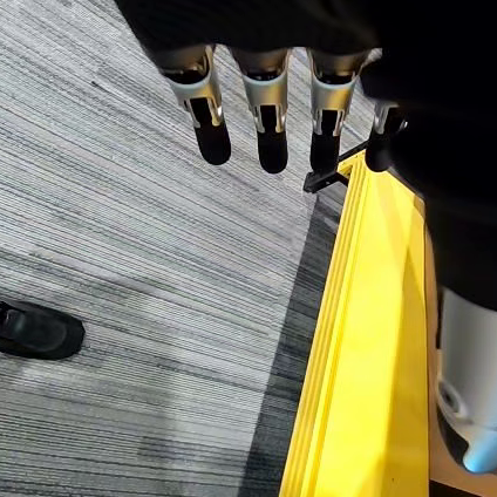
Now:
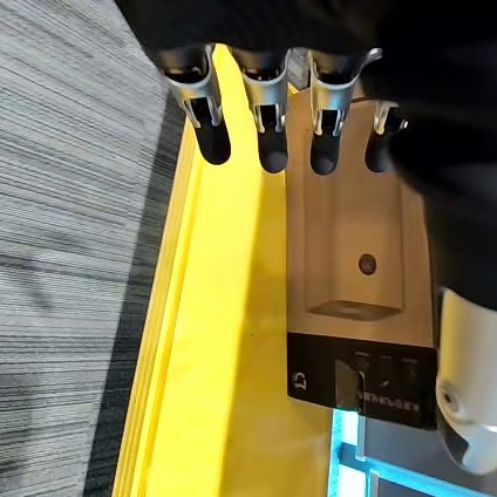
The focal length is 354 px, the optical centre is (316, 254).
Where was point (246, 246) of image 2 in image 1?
[384, 369]
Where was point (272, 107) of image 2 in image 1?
on the gripper
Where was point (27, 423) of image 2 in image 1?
out of view
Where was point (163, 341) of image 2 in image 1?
[303, 472]
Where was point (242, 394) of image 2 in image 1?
out of view
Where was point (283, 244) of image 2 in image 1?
[419, 366]
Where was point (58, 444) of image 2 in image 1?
out of view
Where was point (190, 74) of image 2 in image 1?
on the gripper
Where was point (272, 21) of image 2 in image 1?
on the gripper
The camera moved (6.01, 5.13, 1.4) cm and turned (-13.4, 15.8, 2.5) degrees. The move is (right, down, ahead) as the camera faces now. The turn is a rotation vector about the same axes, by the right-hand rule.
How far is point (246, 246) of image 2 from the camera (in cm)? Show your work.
Match in image 1: (384, 369)
Lens distortion: small
Corrected for the turn = (384, 369) rotated by (13.4, -15.8, -2.5) degrees = (287, 280)
Parallax in x = 287 - 246 = 41 px
Pixels from centre = 287 - 316 = -29 px
Depth = (focal length × move right - pixels from centre × move ahead) / parallax = (354 × 6.01 - (-29) × 1.4) / 41 = (2127.54 - (-40.6)) / 41 = 2168.14 / 41 = 52.9 cm
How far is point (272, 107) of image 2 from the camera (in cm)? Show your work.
Match in image 1: it moves with the camera, so can't triangulate
Estimated depth ≈ 14.6 cm
